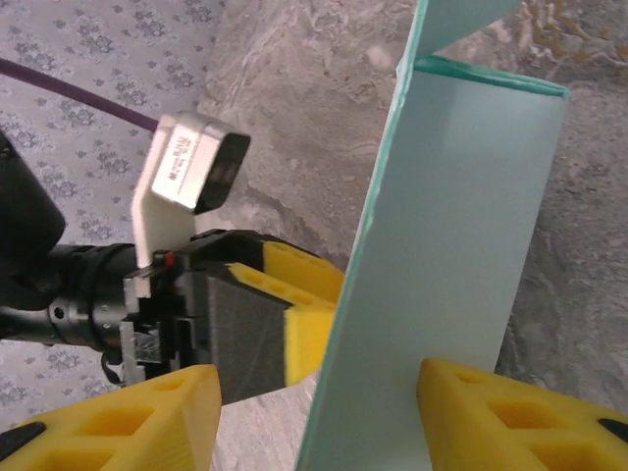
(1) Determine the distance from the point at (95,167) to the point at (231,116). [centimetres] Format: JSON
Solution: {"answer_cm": 26.5}
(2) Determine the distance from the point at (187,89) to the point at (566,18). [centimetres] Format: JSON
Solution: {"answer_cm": 60.7}
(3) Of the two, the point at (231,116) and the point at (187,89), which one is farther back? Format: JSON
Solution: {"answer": "point at (187,89)"}
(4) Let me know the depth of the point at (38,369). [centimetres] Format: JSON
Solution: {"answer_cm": 62.2}
